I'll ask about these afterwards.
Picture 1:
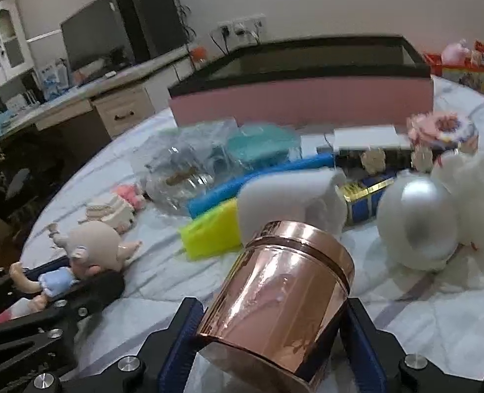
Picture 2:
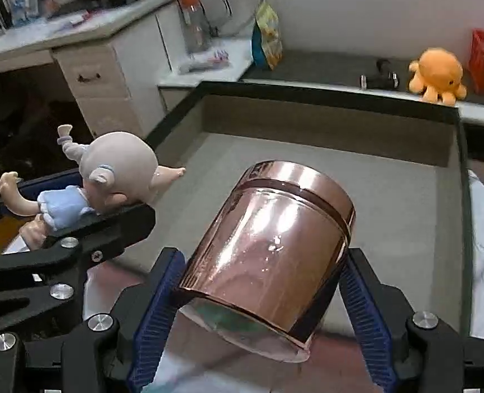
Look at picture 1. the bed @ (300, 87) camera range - 11 inches
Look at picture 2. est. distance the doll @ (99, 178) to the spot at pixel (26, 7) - 85 inches
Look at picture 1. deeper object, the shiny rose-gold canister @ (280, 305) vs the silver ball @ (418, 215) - the silver ball
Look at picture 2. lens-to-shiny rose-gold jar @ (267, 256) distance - 4 inches
